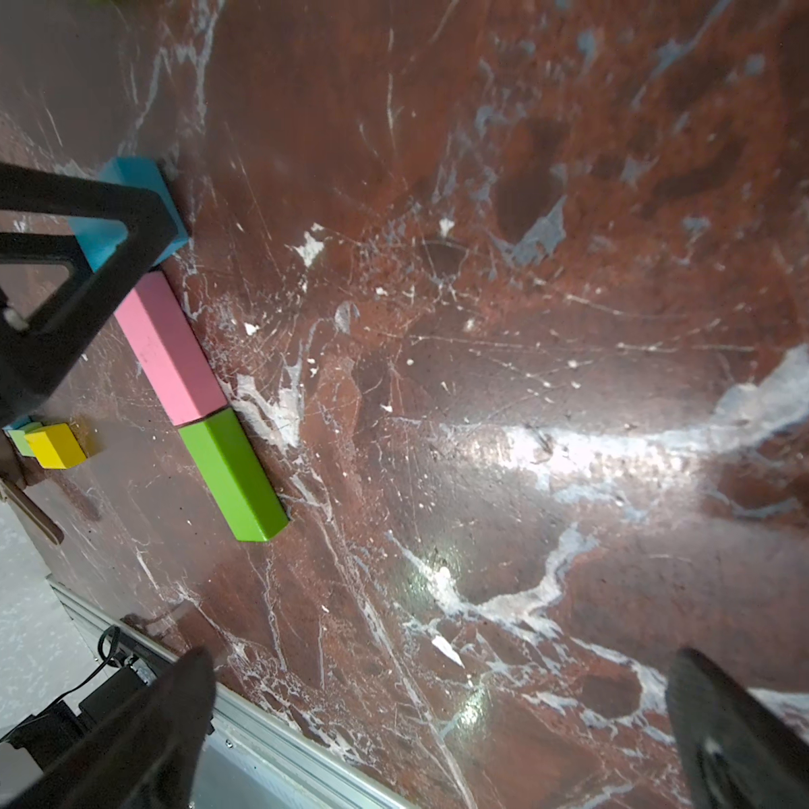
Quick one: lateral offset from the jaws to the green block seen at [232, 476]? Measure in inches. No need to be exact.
4 inches left

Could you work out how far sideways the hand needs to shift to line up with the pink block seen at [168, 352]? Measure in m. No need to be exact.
0.12 metres left

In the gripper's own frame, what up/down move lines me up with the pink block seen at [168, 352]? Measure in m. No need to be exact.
0.02 metres up

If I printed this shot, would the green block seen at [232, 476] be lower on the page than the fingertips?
no

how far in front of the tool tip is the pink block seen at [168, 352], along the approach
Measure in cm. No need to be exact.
12 centimetres

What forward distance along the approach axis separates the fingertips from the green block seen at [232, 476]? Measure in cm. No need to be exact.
11 centimetres

